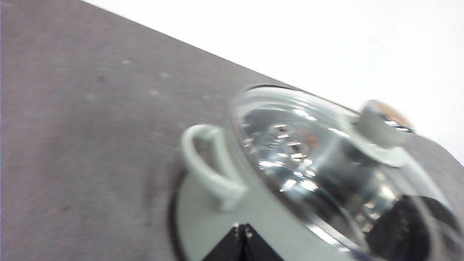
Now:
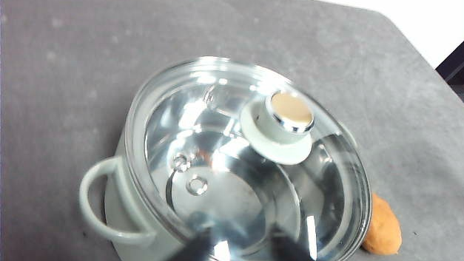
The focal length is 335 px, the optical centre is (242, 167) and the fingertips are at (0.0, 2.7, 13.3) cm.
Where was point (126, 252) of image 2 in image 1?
[192, 228]
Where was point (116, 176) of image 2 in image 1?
[214, 143]
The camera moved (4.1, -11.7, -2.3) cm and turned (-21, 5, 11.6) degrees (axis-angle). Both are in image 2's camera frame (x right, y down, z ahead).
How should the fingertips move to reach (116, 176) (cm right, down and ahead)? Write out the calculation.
Same point in image 1: (214, 143)
Lens distortion: small
Without the rotation = (214, 143) rotated by (21, -5, -11.6) degrees = (162, 20)
Disparity in y = 20 - 176 = -156 px
Pixels from centre = 20 - 167 = -147 px
Depth = (focal length * move down - pixels from centre * move ahead) / disparity = (335 * (-11.7) - (-147) * (-2.3)) / (-156) = (-3919.5 - 338.1) / (-156) = -4257.6 / (-156) = 27.3 cm
Right of the camera = (x - centre x) * depth / focal length = (116 - 242) * 27.3 / 335 = -10.3 cm
Down from the camera = (y - centre y) * depth / focal length = (176 - 167) * 27.3 / 335 = 0.7 cm
Offset = (right, down, depth) - fingertips = (-10.3, 0.7, 27.3) - (0.0, 2.7, 13.3) = (-10.3, -2.0, 14.0) cm
Between the fingers? no
